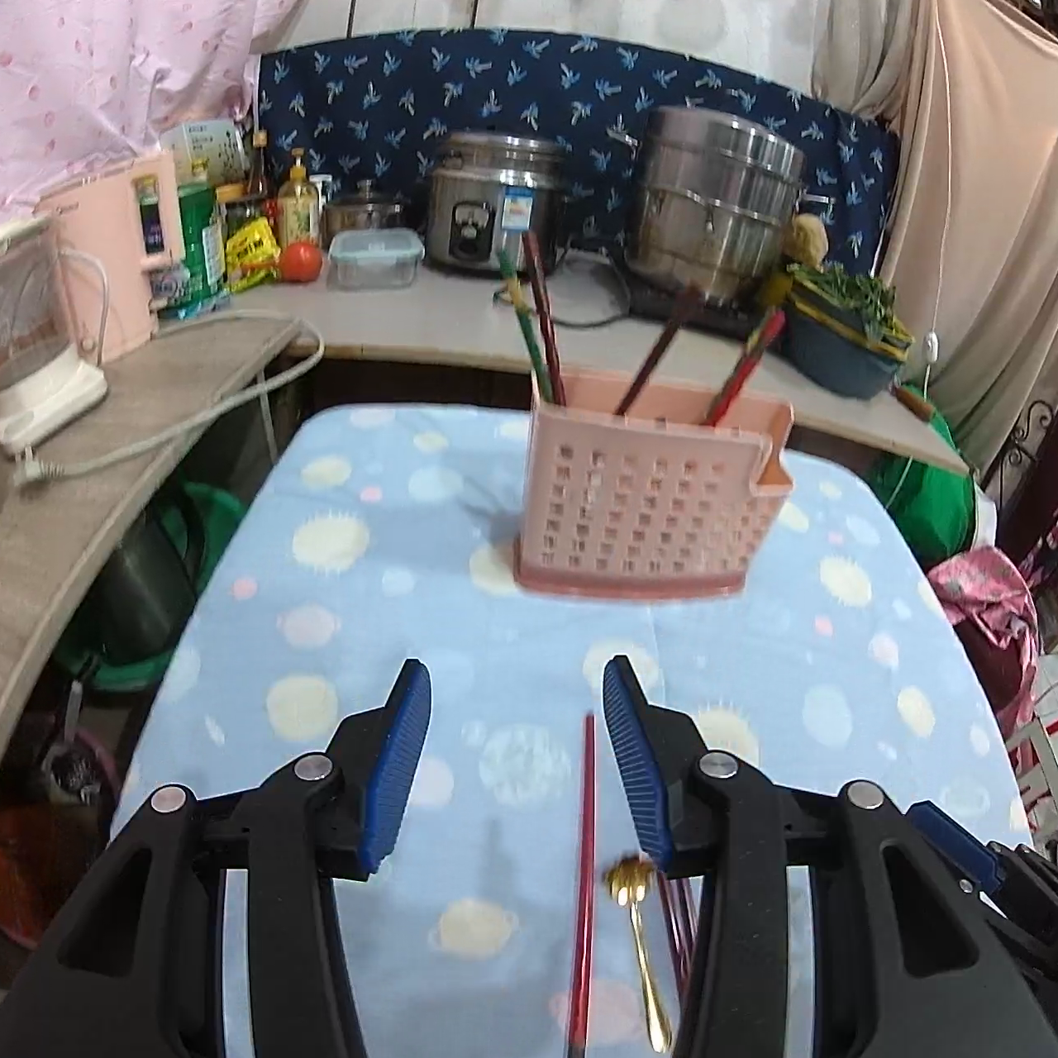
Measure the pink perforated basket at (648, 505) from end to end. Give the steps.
Physical size ≈ 15.5 cm
Edge pixels: (645, 599), (668, 382)
Apparent size = √((668 − 645)² + (599 − 382)²) = 218 px
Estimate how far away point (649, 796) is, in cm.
7.7
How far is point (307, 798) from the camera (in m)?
0.07
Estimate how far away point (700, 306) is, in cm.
70.9
